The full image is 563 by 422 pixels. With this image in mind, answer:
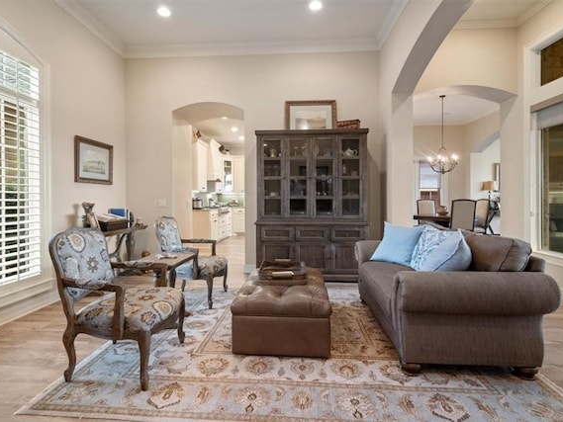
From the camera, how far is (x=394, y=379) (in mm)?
2123

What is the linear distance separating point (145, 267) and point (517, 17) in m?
5.40

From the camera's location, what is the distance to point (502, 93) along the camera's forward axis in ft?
14.7

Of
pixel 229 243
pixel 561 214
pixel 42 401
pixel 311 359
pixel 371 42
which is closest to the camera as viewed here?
pixel 42 401

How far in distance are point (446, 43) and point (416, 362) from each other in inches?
165

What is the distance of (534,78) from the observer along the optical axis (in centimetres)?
420

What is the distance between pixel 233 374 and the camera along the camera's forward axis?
216 cm

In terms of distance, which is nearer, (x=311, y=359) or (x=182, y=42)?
(x=311, y=359)

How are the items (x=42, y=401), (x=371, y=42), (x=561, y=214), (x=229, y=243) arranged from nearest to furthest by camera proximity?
1. (x=42, y=401)
2. (x=561, y=214)
3. (x=371, y=42)
4. (x=229, y=243)

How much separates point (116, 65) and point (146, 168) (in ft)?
5.23

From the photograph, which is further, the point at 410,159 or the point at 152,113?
the point at 152,113

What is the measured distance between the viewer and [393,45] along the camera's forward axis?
4162mm

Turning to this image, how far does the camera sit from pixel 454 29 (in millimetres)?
4412

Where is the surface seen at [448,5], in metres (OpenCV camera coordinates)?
(1.43, -1.76, 2.79)

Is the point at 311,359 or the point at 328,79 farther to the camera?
the point at 328,79

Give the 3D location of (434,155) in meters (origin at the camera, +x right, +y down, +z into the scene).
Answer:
(4.09, -1.48, 8.71)

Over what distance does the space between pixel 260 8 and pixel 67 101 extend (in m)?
2.62

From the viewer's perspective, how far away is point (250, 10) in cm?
402

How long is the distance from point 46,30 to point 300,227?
148 inches

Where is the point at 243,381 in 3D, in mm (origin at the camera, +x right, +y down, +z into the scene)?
(-246, 1108, 2076)

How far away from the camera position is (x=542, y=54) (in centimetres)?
419

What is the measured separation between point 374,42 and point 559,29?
211 centimetres

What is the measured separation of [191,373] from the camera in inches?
85.6
